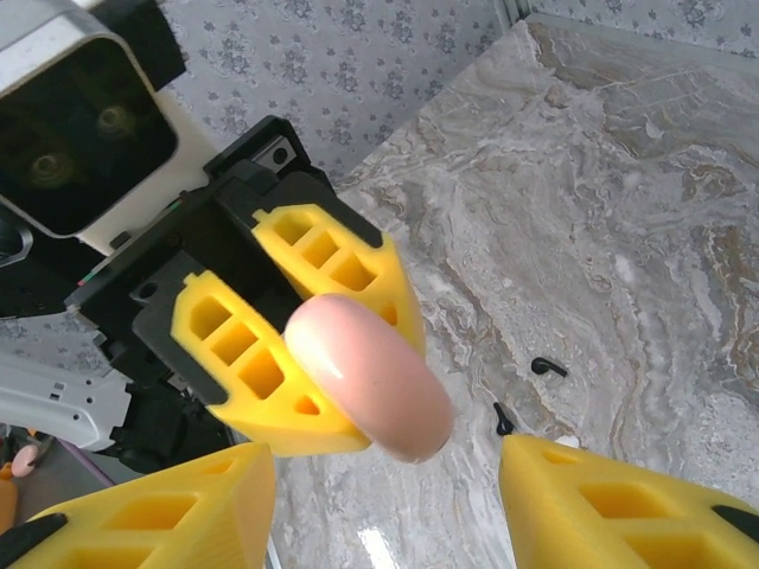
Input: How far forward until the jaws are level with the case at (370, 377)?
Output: 0.4 in.
